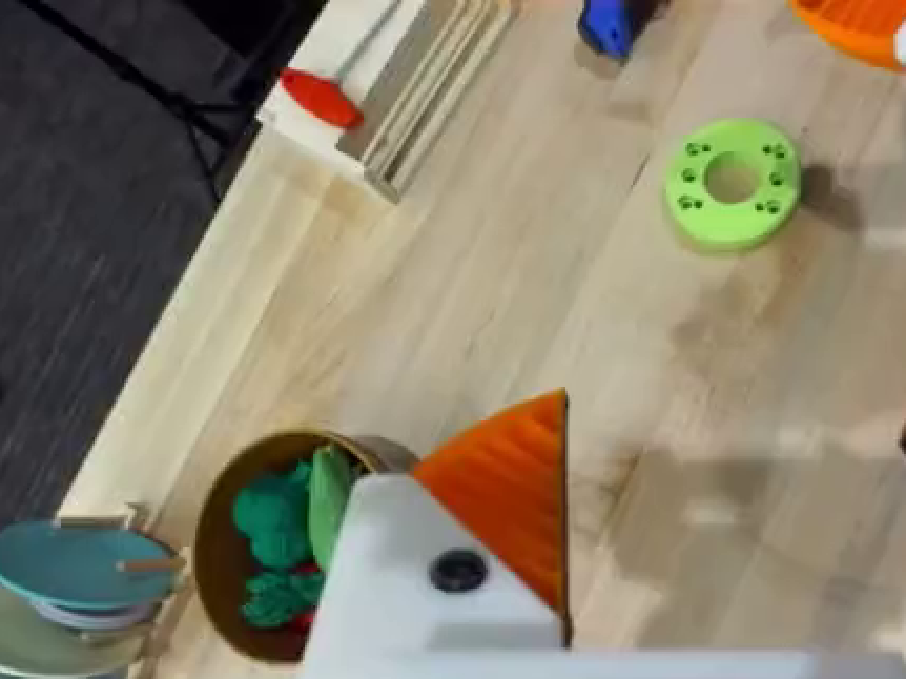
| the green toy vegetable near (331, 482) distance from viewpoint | 18 in |
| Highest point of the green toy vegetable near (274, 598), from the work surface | 4 in |
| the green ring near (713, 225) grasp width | 3 in |
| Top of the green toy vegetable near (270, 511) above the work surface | 4 in |
